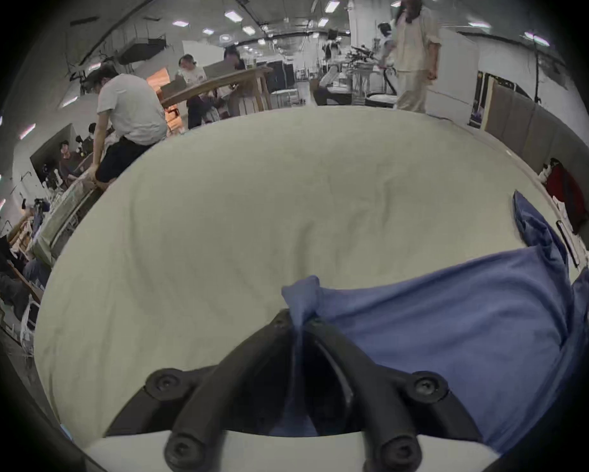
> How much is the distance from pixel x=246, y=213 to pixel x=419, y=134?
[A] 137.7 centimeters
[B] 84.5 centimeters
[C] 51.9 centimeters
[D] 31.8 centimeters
[C]
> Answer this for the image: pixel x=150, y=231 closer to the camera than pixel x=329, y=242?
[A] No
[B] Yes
[A]
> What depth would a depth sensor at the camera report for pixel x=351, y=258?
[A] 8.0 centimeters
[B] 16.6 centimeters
[B]
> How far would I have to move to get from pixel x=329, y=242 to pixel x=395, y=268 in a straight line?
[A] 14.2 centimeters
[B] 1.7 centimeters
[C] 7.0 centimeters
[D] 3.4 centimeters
[C]
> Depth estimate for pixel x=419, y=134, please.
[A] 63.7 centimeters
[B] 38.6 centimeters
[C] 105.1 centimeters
[B]
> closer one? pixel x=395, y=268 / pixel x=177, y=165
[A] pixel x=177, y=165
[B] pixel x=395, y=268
[B]
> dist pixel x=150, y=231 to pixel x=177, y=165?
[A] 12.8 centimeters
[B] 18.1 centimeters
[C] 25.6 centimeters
[C]
